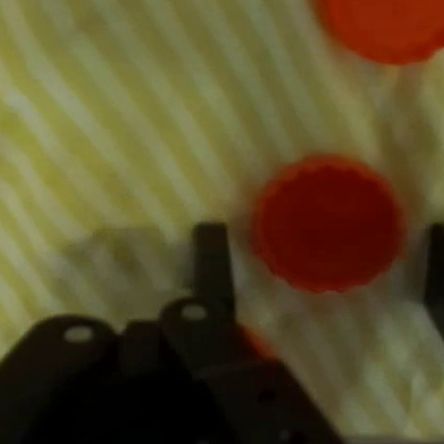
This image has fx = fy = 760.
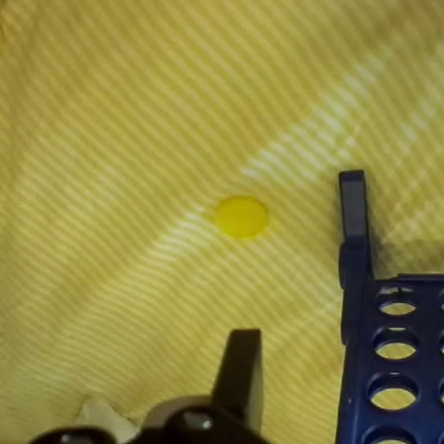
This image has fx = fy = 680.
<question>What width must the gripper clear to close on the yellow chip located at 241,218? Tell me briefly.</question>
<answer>I'd say 3.3cm.</answer>
